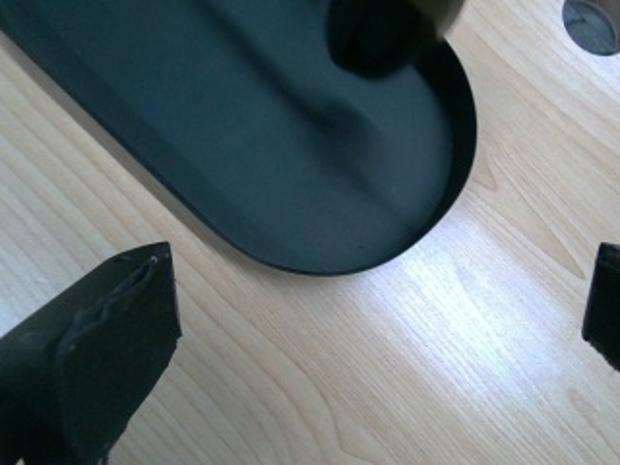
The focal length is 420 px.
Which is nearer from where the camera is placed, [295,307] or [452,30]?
[295,307]

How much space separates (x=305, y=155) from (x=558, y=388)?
189 millimetres

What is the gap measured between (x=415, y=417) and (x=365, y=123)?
16.2 cm

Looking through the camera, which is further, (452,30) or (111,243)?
(452,30)

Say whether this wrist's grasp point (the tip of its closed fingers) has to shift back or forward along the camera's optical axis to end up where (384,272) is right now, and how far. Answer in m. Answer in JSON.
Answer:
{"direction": "forward", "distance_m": 0.114}

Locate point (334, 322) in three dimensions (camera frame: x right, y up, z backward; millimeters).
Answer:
(13, -47, -222)

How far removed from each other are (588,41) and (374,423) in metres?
0.261

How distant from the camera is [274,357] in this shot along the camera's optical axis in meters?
0.218

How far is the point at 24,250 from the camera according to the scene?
0.222 m

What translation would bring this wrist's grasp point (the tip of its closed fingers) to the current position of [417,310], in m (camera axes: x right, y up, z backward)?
(0.041, -0.036, -0.112)

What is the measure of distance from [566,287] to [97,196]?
0.260 meters

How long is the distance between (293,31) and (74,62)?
0.120 m

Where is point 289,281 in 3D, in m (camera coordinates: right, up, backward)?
(-0.010, -0.026, -0.224)

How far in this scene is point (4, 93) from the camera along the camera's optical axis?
23.2cm

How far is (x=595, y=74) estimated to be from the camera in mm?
245

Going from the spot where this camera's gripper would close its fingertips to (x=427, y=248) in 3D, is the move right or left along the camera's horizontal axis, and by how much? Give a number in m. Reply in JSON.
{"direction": "right", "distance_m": 0.047}

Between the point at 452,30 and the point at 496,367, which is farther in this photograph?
the point at 452,30

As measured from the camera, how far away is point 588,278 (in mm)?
229

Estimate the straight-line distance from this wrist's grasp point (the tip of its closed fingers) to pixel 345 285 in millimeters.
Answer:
115

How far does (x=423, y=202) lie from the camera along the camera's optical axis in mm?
231

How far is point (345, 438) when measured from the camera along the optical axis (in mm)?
214

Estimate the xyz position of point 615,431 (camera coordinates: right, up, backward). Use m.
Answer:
(0.168, -0.110, -0.218)

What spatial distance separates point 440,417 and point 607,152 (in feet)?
0.604

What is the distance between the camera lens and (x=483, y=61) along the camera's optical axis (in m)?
0.244

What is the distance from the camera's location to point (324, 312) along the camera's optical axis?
22.2 cm
